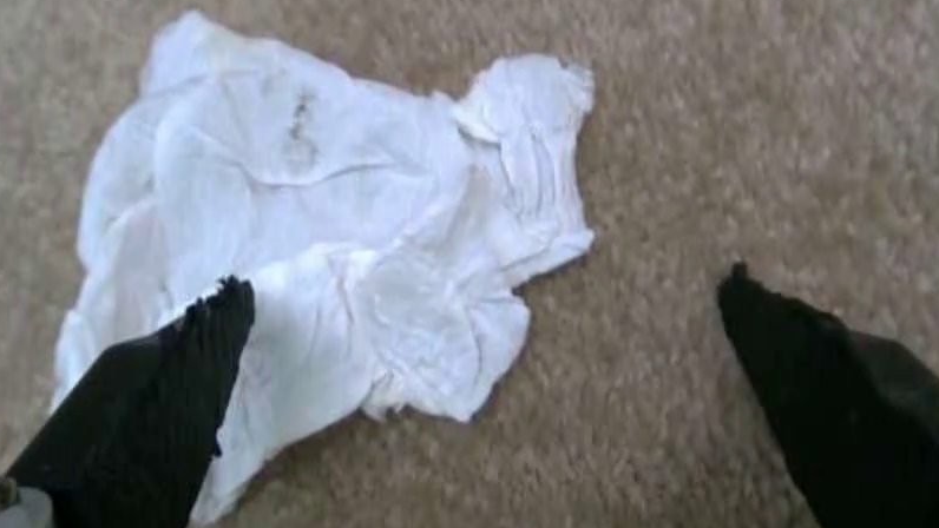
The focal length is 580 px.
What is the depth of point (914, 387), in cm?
8.1
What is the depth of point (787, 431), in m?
0.099
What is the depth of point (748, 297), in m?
0.108
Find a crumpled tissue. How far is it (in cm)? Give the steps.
Pixel: (348, 244)
Edges: (77, 252), (529, 309)
Size in the image = sqrt((529 - 77)^2 + (309 - 252)^2) = 456 px
True size: about 10.7 cm
Distance from the camera = focal length * true size / size in the image = 580 * 10.7 / 456 = 13.6 cm
